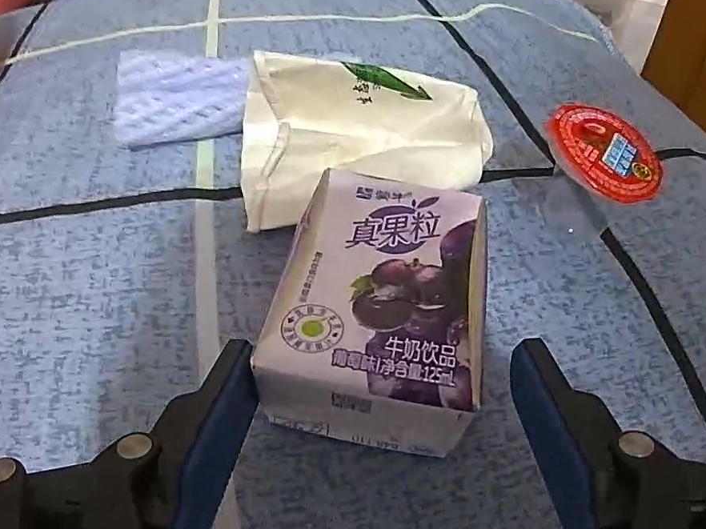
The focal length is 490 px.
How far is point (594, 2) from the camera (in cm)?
127.9
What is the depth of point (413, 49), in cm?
28.8
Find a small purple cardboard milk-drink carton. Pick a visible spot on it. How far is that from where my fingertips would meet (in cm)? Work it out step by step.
Where the fingertips would meet: pixel (388, 346), depth ≈ 13.1 cm
Small purple cardboard milk-drink carton: pixel (370, 346), depth ≈ 10.7 cm
Forward = object depth − fingertip depth = 10.7 − 13.1 = -2.4 cm
Right of the fingertips ≈ -0.4 cm
Down from the fingertips ≈ -0.6 cm
Straight-line distance = √(forward² + right² + down²) = √((-2.4)² + (-0.4)² + (-0.6)²) = 2.5 cm
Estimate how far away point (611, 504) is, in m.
0.06
